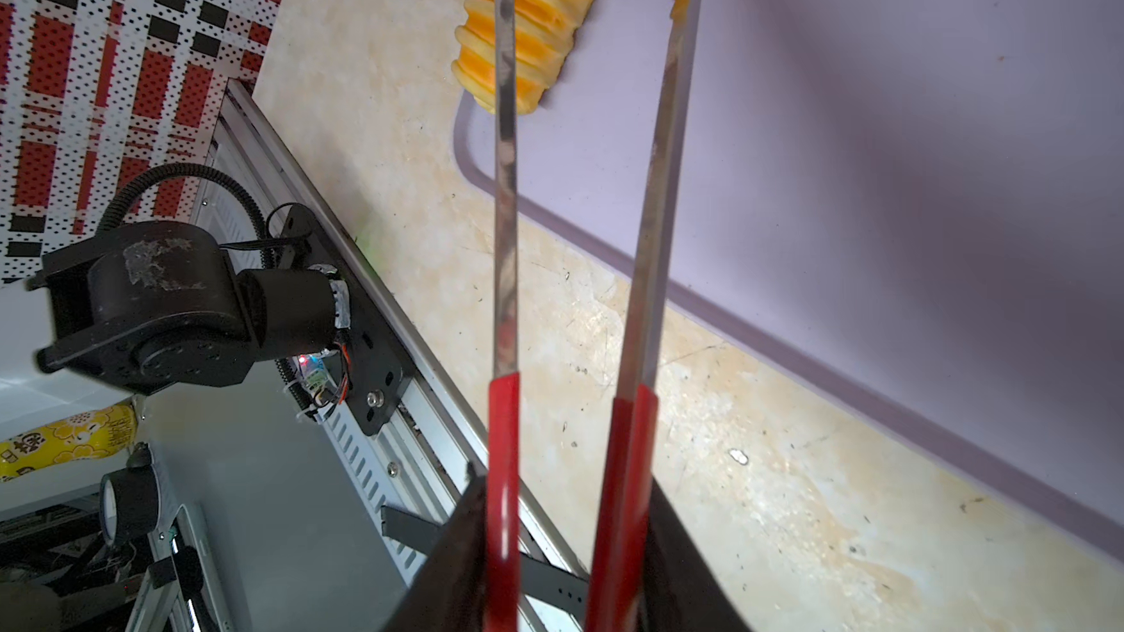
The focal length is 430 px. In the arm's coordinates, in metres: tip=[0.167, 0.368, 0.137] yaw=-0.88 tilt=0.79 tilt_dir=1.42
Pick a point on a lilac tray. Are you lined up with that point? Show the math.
Lilac tray: at (922, 213)
Where the gripper would land if lowered vertically: (708, 402)
Error right in the picture ≈ 0.080 m
Error up in the picture ≈ 0.073 m
Picture right, in the arm's axes = (cos(yaw), sin(yaw)) = (cos(-0.88), sin(-0.88)) = (0.637, -0.771)
Picture up, in the arm's axes = (-sin(yaw), cos(yaw)) = (0.771, 0.637)
Move = error right × picture right + error up × picture up = 0.080 × (0.637, -0.771) + 0.073 × (0.771, 0.637) = (0.107, -0.015) m
Goal = tip + move = (0.167, 0.368) + (0.107, -0.015) = (0.274, 0.353) m
Distance to move = √(0.107² + (-0.015)²) = 0.108 m
Lined up (within 0.02 m)? 0.108 ≥ 0.02, so no
